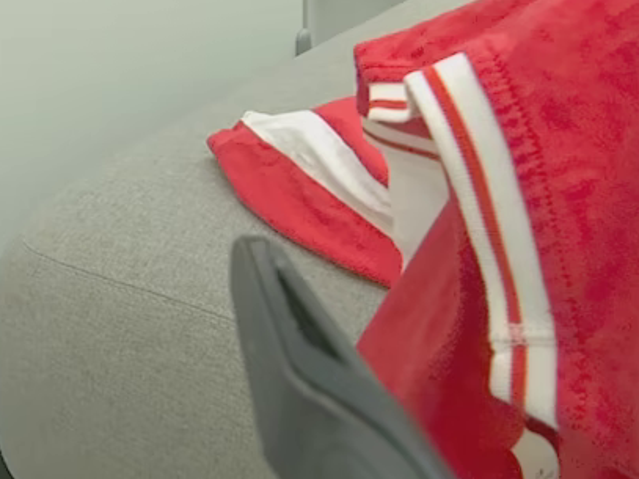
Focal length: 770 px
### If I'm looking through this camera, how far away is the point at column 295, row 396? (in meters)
Roughly 0.084 meters from the viewpoint.

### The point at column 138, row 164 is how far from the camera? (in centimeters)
The point at column 138, row 164 sits about 60.3 centimeters away.

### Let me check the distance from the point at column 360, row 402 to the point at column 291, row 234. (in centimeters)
The distance is about 41.1 centimeters.

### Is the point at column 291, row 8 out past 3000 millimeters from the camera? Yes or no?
No.

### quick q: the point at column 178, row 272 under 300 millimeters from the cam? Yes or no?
No.

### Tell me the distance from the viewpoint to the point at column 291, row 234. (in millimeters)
I'd estimate 491 millimeters.

